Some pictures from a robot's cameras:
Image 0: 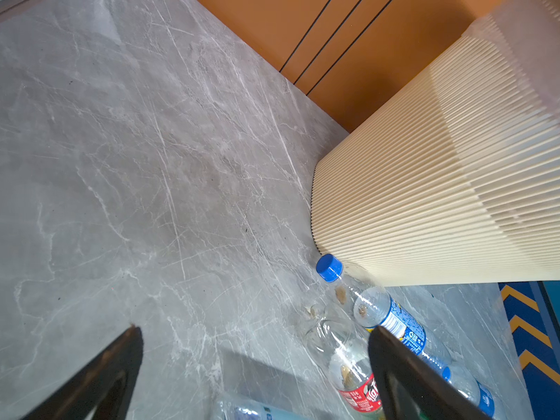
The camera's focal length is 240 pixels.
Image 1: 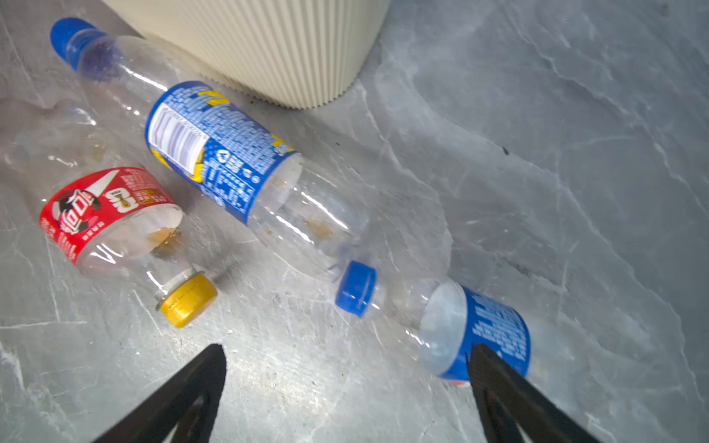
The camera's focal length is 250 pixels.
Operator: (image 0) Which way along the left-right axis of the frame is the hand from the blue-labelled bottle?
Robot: left
